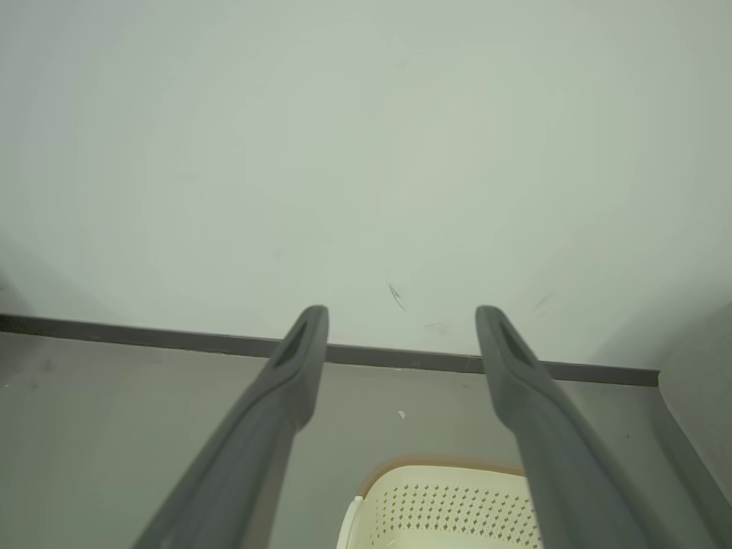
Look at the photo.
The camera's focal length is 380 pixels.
Input: I'd like the distance from the camera to the point at (659, 211).
Output: Roughly 50.0 cm
Input: I'd like the distance from the camera to the point at (295, 110).
Output: Roughly 49.7 cm
Input: I'd like the distance from the camera to the point at (508, 80).
Output: Roughly 43.8 cm
Input: I'd like the distance from the camera to the point at (86, 268).
Output: Roughly 69.3 cm
Input: I'd like the distance from the camera to the point at (685, 49).
Output: Roughly 38.5 cm
